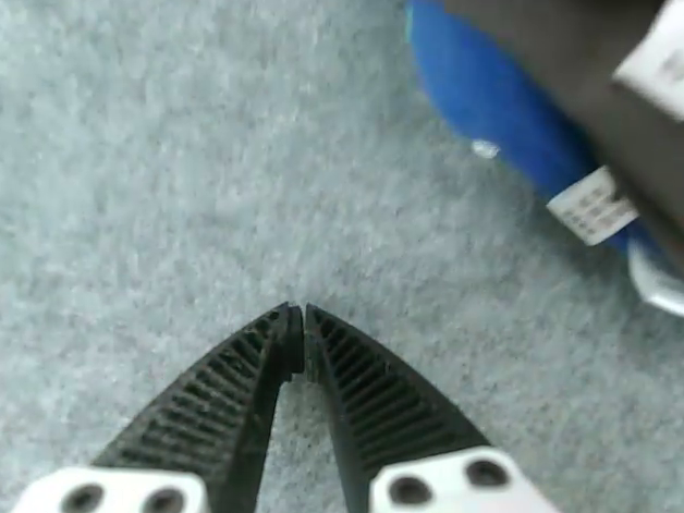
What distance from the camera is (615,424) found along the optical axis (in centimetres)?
13.5

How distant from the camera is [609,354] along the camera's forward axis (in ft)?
0.439

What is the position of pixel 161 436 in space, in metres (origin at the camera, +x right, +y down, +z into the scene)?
(-0.031, 0.031, 0.085)

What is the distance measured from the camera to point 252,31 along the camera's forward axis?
12.2cm

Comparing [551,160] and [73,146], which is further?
[73,146]

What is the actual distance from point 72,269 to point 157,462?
0.061m

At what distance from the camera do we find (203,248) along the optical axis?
4.82 inches

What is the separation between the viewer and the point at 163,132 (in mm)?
121

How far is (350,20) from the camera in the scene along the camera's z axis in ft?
0.409

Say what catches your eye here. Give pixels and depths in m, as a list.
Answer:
- blue shirt (481, 94): 0.094 m

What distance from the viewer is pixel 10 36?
11.7 cm

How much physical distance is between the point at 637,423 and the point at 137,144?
0.489 feet

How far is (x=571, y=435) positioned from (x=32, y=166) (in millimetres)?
153

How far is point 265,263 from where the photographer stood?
0.124 metres

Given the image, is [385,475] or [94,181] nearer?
[385,475]

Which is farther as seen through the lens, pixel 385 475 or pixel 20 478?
pixel 20 478

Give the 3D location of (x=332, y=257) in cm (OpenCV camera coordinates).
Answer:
(-0.2, 0.0, 12.6)

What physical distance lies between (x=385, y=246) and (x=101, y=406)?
0.080 m
